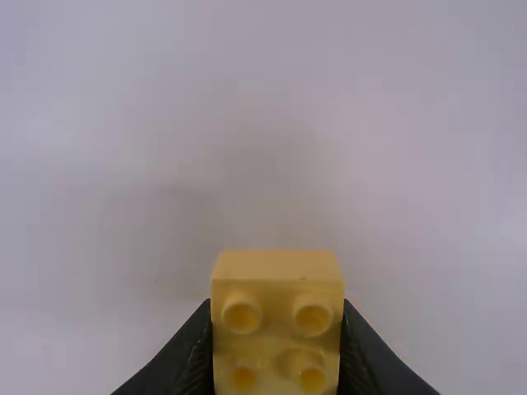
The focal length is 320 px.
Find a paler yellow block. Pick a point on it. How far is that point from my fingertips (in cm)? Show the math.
Where the fingertips would meet: pixel (272, 317), depth ≈ 9.5 cm
Paler yellow block: pixel (277, 300), depth ≈ 8.0 cm
Forward = object depth - fingertip depth = 8.0 - 9.5 = -1.5 cm
Right of the fingertips ≈ 0.1 cm
Down from the fingertips ≈ -0.9 cm
Straight-line distance = √(forward² + right² + down²) = √((-1.5)² + 0.1² + (-0.9)²) = 1.8 cm
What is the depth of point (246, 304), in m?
0.078
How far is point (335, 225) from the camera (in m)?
0.133
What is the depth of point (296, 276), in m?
0.083
